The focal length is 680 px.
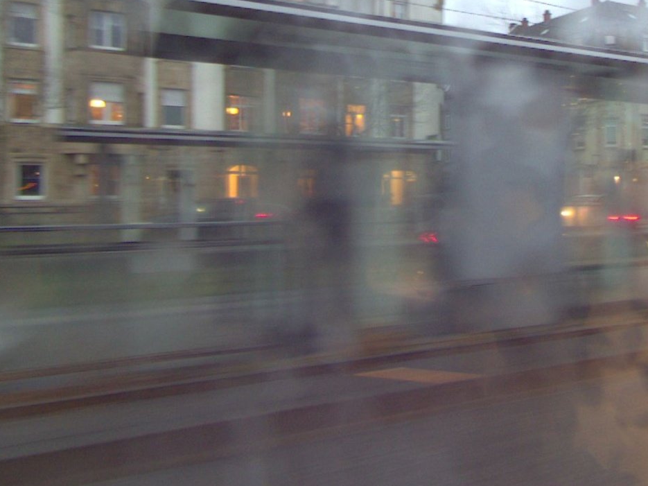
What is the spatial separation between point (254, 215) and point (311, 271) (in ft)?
3.39

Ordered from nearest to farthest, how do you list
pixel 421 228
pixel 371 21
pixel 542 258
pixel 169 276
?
1. pixel 169 276
2. pixel 371 21
3. pixel 542 258
4. pixel 421 228

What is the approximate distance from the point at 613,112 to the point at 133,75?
31.9 metres

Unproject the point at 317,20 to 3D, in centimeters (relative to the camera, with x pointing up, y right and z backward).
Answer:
(159, -4, -498)

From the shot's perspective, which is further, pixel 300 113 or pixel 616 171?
pixel 616 171

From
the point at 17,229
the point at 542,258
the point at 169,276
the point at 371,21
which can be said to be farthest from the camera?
the point at 17,229

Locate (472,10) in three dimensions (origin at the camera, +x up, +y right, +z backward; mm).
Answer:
(1855, 1229, -5434)

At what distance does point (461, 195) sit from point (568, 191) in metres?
1.16

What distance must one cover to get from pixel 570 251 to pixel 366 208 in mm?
1962

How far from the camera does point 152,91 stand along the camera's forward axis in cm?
3608

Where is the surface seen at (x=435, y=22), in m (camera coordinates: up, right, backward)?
(1.75, 0.92, -5.47)

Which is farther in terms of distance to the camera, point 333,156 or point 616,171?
point 616,171

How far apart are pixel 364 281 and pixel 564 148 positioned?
2.14m

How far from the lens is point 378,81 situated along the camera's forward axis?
521cm

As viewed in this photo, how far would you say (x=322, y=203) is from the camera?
5574 millimetres

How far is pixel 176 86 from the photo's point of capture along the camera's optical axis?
3667cm

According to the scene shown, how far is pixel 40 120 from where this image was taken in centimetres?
3406

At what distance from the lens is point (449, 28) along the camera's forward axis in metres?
5.38

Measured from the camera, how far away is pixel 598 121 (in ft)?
19.1

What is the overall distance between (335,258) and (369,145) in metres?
0.96

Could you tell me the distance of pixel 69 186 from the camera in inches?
1372

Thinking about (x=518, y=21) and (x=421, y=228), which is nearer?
(x=518, y=21)

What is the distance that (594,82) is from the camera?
5782 mm
